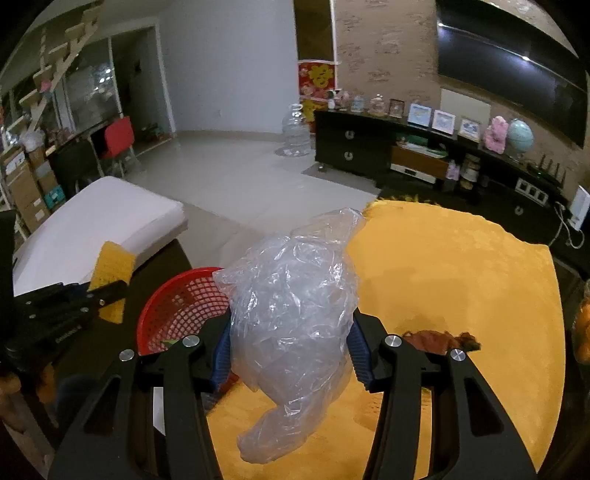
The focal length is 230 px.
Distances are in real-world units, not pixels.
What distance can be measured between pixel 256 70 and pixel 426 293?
2303 mm

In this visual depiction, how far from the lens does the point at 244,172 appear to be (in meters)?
1.634

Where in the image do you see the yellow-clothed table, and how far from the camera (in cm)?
[460,266], 35.2 cm

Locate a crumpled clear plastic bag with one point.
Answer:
(295, 314)

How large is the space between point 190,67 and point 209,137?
1.056 meters

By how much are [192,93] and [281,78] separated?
151.3 centimetres

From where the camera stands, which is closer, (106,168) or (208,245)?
(208,245)

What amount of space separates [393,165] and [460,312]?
1.168 meters

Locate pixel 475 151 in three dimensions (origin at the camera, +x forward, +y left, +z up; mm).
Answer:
(822, -945, 471)

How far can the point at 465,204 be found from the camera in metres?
1.062

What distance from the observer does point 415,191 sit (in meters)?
1.209

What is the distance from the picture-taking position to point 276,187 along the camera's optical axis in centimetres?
141.0

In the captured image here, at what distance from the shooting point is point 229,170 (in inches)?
66.59

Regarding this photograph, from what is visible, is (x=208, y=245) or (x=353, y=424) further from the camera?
(x=208, y=245)

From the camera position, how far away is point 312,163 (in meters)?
1.650

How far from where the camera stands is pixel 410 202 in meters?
0.507

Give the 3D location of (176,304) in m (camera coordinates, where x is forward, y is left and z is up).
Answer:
(0.369, 0.217, -0.115)

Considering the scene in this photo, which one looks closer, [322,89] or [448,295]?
[448,295]

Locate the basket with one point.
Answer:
(177, 310)

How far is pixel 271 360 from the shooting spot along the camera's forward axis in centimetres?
8.8
